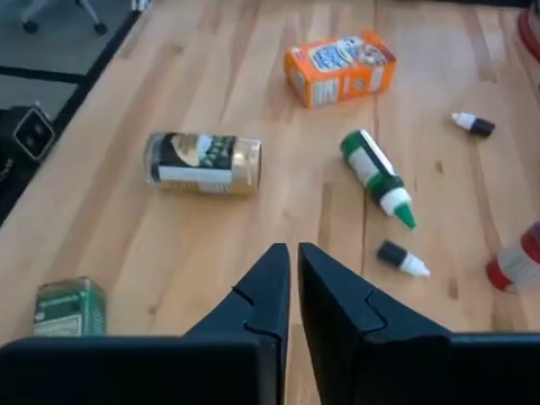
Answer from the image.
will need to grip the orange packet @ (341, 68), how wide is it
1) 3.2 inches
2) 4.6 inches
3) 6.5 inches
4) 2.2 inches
1) 3.2 inches
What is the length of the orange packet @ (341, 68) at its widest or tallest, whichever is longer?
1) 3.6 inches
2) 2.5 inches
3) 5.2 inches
3) 5.2 inches
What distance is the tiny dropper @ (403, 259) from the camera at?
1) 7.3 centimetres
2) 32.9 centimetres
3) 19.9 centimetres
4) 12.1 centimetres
2) 32.9 centimetres
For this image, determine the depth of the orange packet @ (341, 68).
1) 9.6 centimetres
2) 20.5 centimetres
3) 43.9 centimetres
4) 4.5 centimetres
3) 43.9 centimetres
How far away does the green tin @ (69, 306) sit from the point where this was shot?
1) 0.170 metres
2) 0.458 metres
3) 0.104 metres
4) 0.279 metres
4) 0.279 metres
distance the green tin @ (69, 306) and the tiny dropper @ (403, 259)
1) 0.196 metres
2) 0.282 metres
2) 0.282 metres
